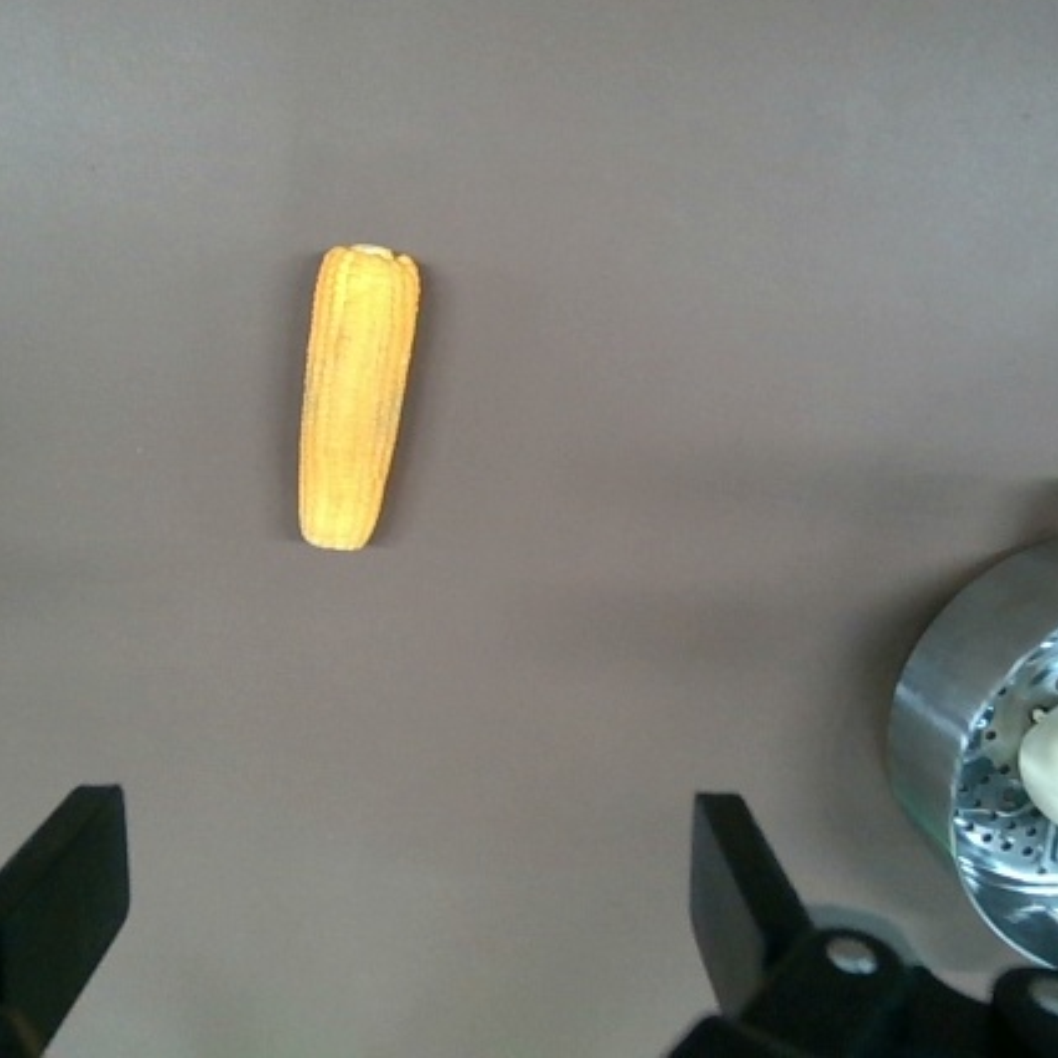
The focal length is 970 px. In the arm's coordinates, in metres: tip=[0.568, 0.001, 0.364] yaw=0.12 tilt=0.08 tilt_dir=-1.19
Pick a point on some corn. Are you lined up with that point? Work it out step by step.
Corn: at (367, 287)
Going straight down, the gripper lands at: (440, 444)
Error right in the picture ≈ -0.033 m
Error up in the picture ≈ 0.086 m
Picture right, in the arm's axes = (cos(yaw), sin(yaw)) = (cos(0.12), sin(0.12)) = (0.993, 0.120)
Picture up, in the arm's axes = (-sin(yaw), cos(yaw)) = (-0.120, 0.993)
Move = error right × picture right + error up × picture up = -0.033 × (0.993, 0.120) + 0.086 × (-0.120, 0.993) = (-0.043, 0.081) m
Target = tip + move = (0.568, 0.001) + (-0.043, 0.081) = (0.525, 0.082) m
Length of the move = √((-0.043)² + 0.081²) = 0.092 m
Lined up (within 0.02 m)? 0.092 ≥ 0.02, so no
